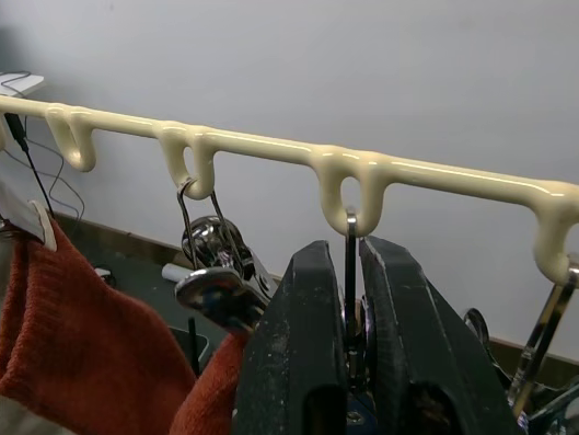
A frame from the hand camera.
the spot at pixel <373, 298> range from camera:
0.079 metres
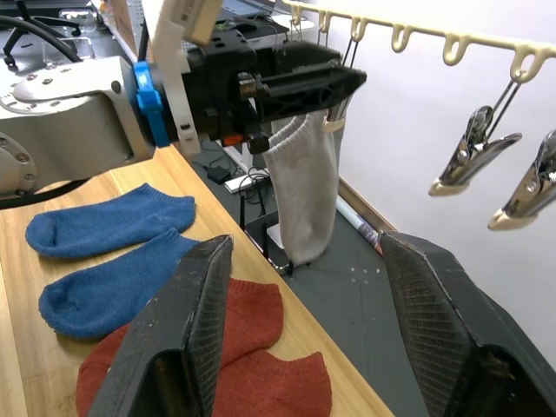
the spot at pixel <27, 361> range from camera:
0.273 metres
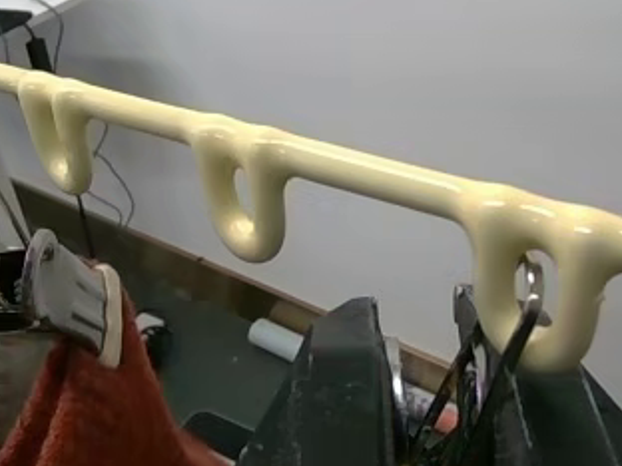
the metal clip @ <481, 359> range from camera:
0.079 metres
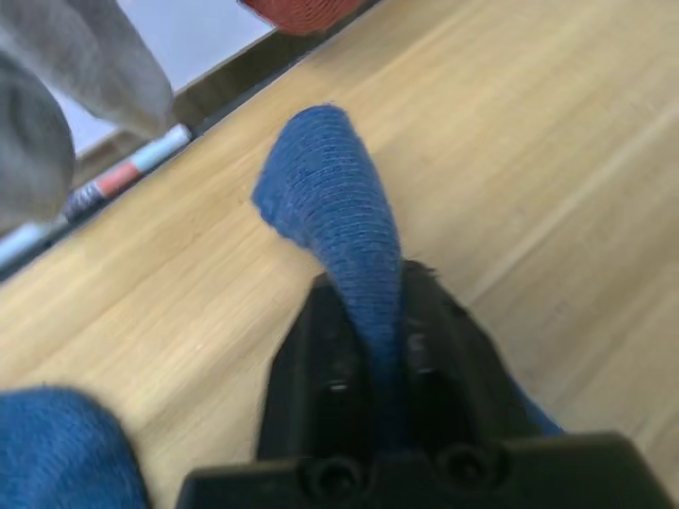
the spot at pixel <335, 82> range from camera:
0.170 metres
